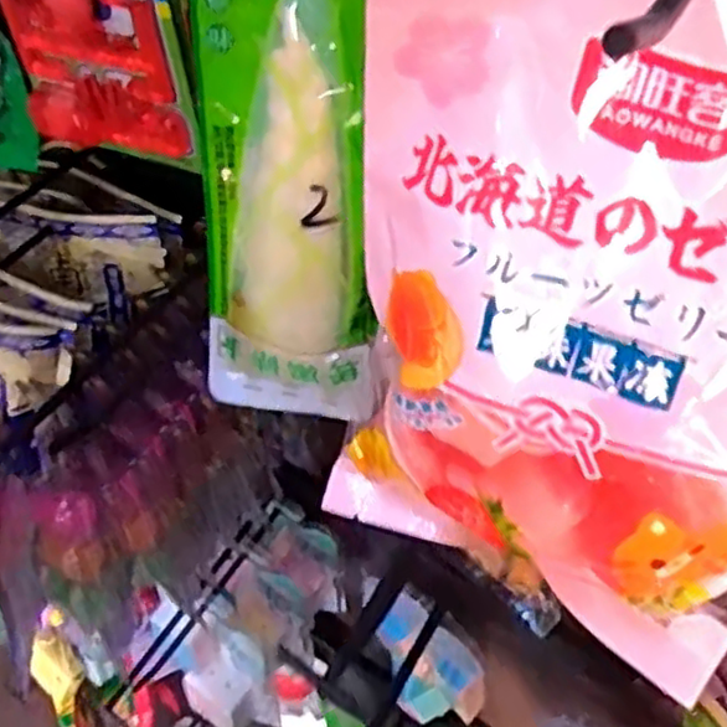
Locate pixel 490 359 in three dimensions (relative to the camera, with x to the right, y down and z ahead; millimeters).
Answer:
(38, -2, 244)

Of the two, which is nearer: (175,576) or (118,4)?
(118,4)

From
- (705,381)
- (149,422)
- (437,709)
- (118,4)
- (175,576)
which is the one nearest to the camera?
(705,381)

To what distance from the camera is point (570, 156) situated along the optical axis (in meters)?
0.22

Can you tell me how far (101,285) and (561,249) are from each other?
0.42 metres

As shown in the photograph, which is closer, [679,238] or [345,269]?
[679,238]

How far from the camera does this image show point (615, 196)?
0.718 feet

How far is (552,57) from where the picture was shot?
0.21m

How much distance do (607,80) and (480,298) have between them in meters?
0.07

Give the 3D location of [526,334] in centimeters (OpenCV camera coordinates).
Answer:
(4.7, -0.9, 23.8)

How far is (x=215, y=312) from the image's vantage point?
1.281 ft

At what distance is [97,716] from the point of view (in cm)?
104.8

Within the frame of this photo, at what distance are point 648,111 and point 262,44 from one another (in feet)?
0.51

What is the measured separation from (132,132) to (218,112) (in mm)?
86

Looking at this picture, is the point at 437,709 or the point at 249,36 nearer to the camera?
the point at 249,36

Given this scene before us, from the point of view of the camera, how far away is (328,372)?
1.247 ft

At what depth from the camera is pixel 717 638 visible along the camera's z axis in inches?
11.45

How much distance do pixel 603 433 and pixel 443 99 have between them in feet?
0.35

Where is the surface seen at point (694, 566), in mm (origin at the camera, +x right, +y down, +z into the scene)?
(106, 64, 273)

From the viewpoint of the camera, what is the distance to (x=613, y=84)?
0.20m

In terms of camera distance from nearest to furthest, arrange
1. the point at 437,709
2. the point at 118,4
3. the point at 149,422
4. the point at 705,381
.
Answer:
the point at 705,381
the point at 118,4
the point at 149,422
the point at 437,709

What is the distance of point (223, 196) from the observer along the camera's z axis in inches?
13.64
